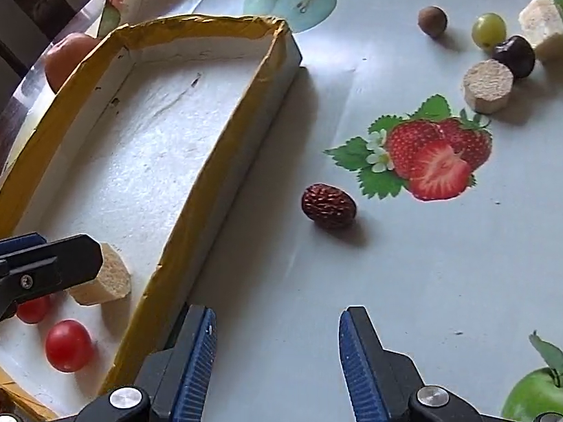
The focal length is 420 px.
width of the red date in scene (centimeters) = 3.0
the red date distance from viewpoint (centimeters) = 21.2
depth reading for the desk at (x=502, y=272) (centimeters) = 17.5
